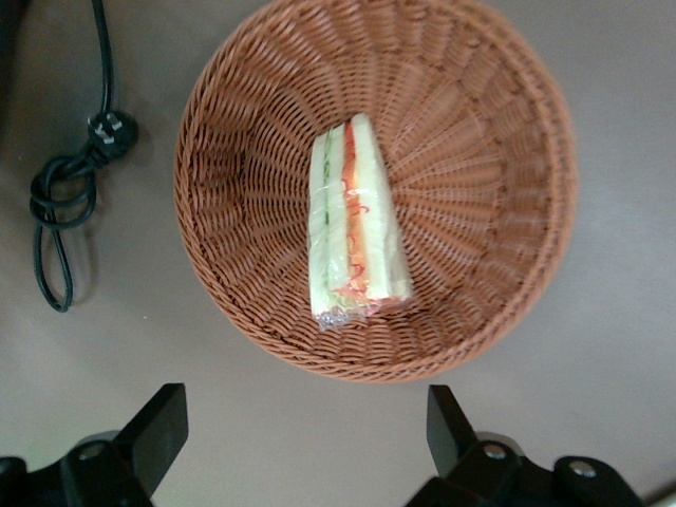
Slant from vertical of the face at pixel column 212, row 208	31°
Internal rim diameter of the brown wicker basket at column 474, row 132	27.4 centimetres
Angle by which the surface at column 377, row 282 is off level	45°
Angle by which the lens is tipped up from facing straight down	18°
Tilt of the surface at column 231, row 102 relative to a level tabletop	61°
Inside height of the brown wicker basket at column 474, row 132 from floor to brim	4.2 centimetres
